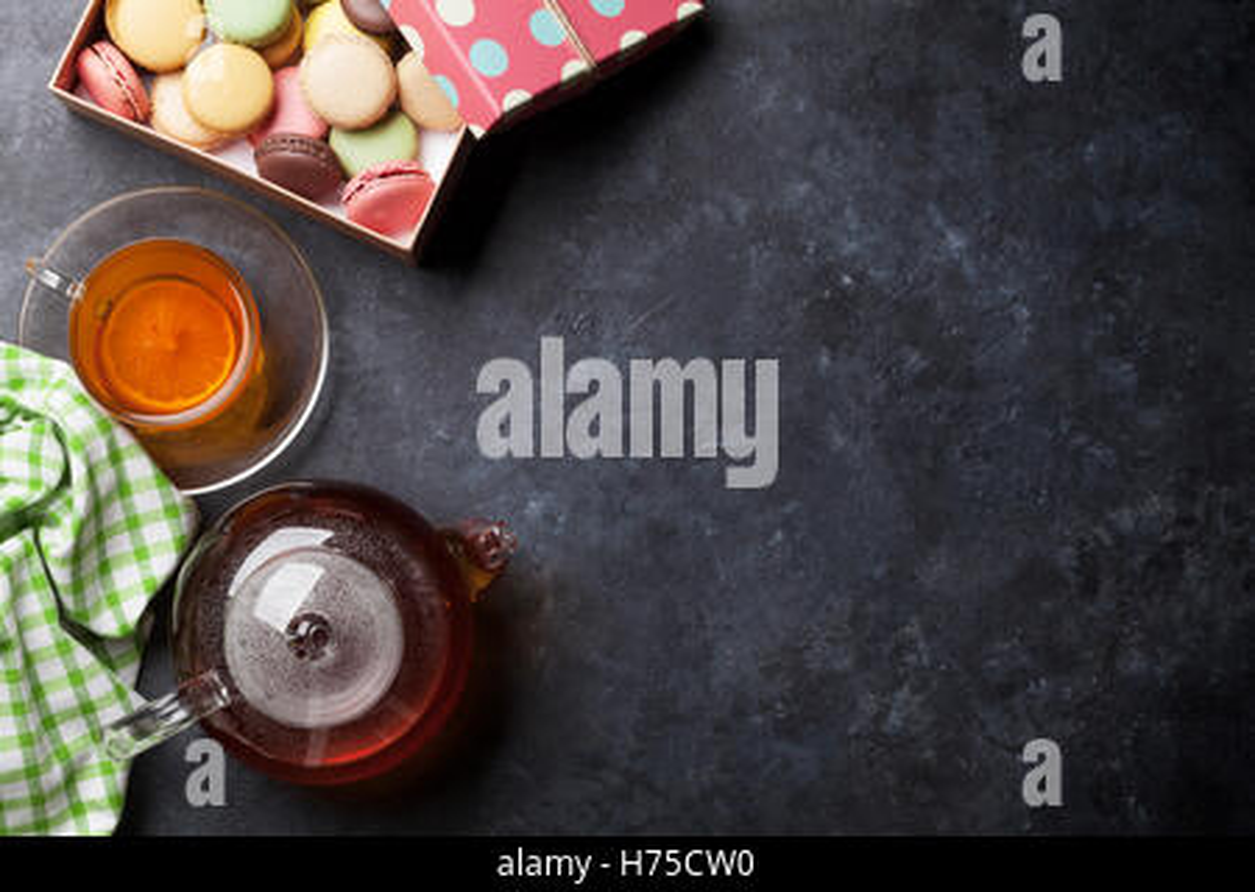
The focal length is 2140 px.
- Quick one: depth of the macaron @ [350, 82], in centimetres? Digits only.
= 102.6
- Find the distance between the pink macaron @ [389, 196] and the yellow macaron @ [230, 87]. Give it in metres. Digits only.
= 0.093
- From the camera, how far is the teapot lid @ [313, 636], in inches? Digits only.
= 35.8
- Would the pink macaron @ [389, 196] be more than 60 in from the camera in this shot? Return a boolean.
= False
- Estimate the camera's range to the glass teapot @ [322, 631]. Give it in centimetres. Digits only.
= 91.1
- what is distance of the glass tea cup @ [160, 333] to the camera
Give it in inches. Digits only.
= 40.3
